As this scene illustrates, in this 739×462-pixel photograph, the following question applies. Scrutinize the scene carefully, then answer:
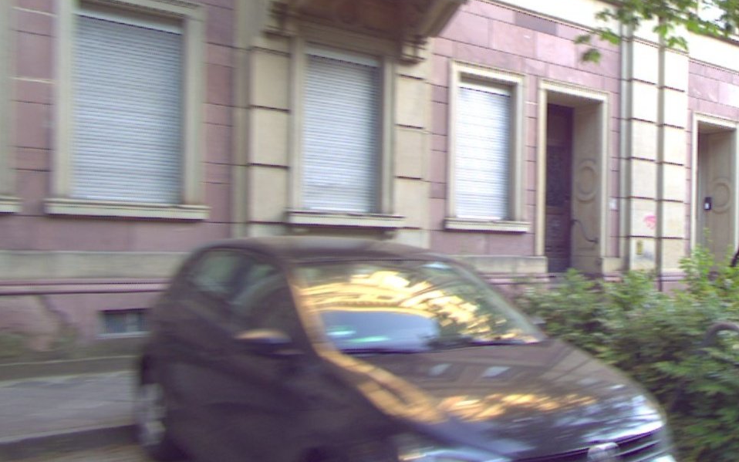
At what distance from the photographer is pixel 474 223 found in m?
10.2

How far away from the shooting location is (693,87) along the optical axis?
12.7 meters

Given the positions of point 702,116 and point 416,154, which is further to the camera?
point 702,116

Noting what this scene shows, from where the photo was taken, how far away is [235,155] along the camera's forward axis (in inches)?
337

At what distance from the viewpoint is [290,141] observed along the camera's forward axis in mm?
8756

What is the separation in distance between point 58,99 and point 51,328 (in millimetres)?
2048

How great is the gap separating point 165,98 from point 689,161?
8609mm

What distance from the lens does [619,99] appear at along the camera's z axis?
38.3ft

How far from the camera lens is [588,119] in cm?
1182

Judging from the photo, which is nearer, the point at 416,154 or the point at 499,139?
the point at 416,154

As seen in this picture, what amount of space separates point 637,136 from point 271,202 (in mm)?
6190

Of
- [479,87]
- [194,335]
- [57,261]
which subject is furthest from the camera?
[479,87]

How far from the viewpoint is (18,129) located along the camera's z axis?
7.64m

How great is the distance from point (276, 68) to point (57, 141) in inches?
89.7

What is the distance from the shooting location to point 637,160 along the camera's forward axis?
459 inches

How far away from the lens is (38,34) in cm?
774

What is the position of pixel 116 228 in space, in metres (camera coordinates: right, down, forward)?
(-2.40, -0.02, 8.02)

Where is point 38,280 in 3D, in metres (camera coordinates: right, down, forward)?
(-2.94, 0.44, 7.61)

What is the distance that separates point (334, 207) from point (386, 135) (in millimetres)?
1058

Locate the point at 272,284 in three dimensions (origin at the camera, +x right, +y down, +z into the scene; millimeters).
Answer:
(-477, 266, 4084)

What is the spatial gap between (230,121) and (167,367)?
4.09 metres

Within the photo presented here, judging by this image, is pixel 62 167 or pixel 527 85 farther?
pixel 527 85

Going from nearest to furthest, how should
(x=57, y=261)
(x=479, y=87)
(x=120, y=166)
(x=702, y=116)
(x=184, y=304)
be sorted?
(x=184, y=304) → (x=57, y=261) → (x=120, y=166) → (x=479, y=87) → (x=702, y=116)
